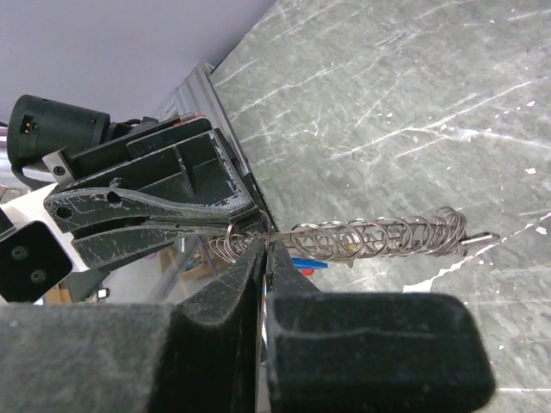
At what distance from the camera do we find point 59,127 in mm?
244

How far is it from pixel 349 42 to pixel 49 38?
1.493 ft

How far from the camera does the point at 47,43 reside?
51.9cm

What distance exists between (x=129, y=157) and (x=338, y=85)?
348mm

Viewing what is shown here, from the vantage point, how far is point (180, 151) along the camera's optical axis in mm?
197

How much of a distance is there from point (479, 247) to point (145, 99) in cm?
63.8

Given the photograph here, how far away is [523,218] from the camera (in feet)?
1.08

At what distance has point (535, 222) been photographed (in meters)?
0.32

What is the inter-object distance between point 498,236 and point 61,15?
64.6 centimetres

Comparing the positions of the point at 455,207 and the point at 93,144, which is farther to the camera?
the point at 455,207

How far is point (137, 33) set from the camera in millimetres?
561

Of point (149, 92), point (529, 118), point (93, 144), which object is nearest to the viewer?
point (93, 144)

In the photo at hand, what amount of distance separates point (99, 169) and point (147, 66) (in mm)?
495

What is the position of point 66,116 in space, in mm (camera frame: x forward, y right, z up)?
(248, -160, 65)

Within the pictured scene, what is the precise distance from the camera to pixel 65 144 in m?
0.24

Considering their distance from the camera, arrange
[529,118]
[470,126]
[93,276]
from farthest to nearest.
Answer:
[93,276]
[470,126]
[529,118]

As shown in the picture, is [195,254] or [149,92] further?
[149,92]

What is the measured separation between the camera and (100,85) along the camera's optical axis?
0.61 m

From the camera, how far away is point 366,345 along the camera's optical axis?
0.132ft

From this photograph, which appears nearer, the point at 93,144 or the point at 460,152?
the point at 93,144

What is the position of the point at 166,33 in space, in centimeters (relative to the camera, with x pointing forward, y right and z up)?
(58.1, -20.0, 29.6)

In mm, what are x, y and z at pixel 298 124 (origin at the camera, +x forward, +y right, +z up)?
(505, 24, 119)

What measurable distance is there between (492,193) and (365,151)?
0.15m
